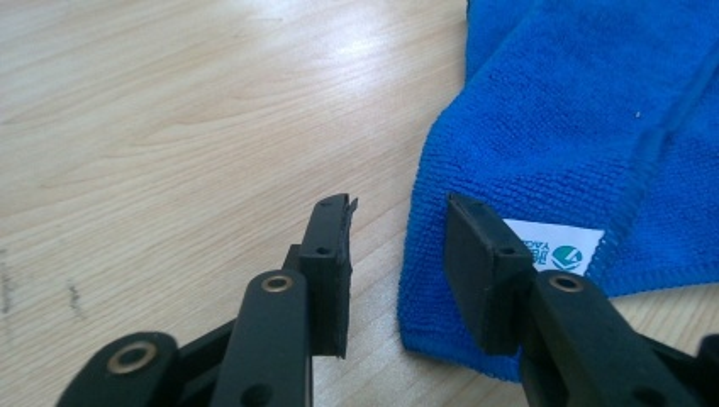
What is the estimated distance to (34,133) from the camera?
0.588 feet

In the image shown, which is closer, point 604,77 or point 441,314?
point 441,314

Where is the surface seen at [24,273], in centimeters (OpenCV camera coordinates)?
(-12.7, 2.7, 13.8)

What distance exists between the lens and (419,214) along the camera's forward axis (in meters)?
0.109

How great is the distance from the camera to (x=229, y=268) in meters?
0.137

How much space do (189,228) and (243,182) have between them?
0.029 m

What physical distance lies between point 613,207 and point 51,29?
0.318m

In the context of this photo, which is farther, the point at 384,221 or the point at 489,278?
the point at 384,221

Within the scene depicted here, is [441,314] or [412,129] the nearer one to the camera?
[441,314]

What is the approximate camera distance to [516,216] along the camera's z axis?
103mm

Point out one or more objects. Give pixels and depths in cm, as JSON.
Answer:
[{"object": "blue cloth", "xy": [585, 109], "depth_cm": 15.2}, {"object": "smooth white label", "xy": [557, 246], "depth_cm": 10.3}]

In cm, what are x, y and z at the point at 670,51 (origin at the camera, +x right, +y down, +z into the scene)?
(14.7, -7.2, 17.3)

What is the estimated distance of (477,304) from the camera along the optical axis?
79 mm

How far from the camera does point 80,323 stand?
127 millimetres

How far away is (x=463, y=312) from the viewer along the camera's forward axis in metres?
0.085

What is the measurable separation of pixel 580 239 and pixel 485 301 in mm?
61

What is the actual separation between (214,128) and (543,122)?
0.147 meters

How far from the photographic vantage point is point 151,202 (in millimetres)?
154
